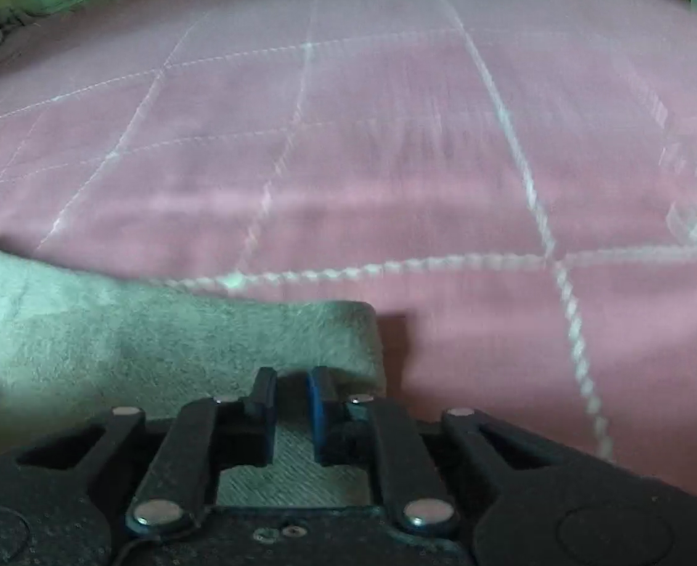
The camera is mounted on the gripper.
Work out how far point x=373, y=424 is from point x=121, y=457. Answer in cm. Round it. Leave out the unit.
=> 5
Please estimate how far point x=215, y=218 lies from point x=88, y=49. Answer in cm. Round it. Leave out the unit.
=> 60
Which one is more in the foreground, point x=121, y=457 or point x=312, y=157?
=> point x=121, y=457
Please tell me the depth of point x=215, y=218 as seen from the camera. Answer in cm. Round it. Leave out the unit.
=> 26
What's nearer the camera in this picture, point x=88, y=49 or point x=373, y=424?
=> point x=373, y=424
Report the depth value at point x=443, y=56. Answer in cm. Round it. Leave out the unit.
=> 37
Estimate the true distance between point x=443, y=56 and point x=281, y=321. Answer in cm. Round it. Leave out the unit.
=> 32
